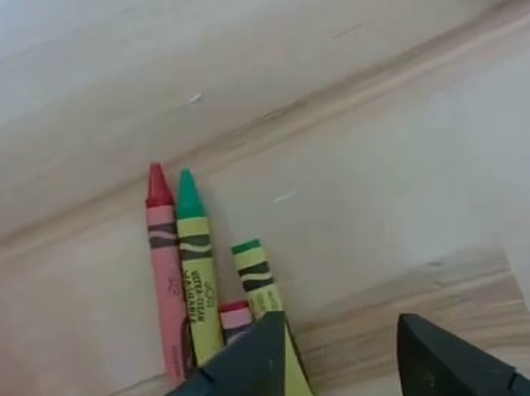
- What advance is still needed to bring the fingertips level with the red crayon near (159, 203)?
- 2.8 centimetres.
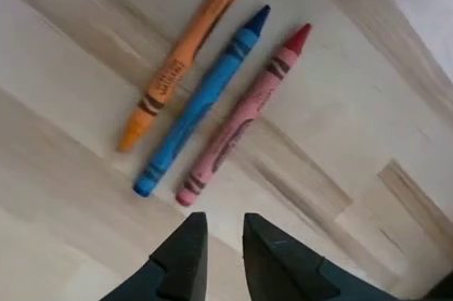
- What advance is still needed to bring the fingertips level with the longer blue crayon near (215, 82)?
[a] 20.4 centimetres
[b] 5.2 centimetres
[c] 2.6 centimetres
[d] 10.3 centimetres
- b
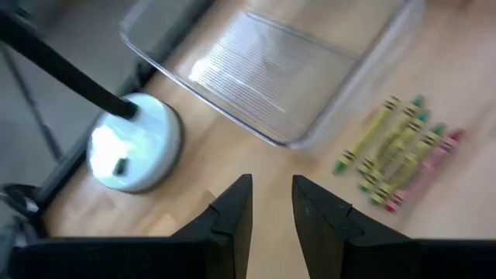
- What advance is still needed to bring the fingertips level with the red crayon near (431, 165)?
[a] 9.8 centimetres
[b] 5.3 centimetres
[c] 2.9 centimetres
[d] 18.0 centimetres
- a
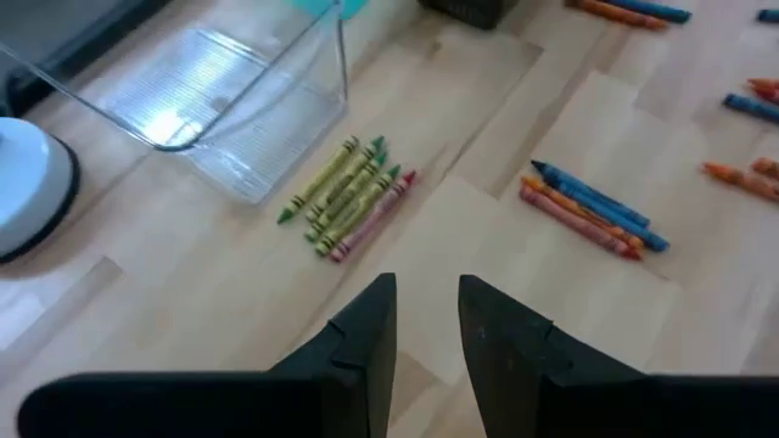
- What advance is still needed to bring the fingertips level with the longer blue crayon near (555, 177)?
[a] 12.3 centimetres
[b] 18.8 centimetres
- b
